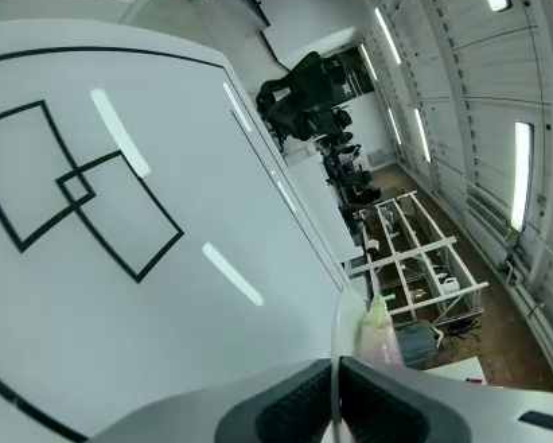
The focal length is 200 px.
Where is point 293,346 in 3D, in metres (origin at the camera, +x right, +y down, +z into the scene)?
(0.018, 0.180, 0.260)

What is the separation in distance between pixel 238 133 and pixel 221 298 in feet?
0.941

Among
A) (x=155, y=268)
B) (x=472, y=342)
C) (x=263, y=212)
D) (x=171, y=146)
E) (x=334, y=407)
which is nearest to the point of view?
(x=334, y=407)

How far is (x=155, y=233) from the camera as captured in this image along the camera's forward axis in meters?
0.175

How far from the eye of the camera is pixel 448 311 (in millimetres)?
1908

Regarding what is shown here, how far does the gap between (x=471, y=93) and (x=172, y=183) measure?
146.27 inches

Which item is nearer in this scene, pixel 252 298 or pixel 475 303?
pixel 252 298

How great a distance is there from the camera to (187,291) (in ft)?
0.580

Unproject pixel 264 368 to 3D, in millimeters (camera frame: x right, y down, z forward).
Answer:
(-22, 166, 200)

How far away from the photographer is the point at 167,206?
0.197 meters

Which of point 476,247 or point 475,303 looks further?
point 476,247

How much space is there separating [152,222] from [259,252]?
0.148 m

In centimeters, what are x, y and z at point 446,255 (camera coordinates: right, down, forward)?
(258.2, 43.1, 240.1)

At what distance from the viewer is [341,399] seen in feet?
0.251

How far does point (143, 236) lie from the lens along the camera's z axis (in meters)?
0.165

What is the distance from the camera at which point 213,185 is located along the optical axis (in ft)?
0.871

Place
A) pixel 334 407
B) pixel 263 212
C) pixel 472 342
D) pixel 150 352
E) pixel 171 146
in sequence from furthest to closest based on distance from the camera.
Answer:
pixel 472 342 > pixel 263 212 > pixel 171 146 > pixel 150 352 > pixel 334 407

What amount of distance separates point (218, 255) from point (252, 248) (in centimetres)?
6.3

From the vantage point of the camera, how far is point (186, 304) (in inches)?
6.69

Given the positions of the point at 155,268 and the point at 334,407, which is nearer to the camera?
the point at 334,407

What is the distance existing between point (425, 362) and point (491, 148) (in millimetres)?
3141

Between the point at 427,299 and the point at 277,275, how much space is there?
280.3 cm

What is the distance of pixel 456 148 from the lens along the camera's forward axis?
107.30 inches
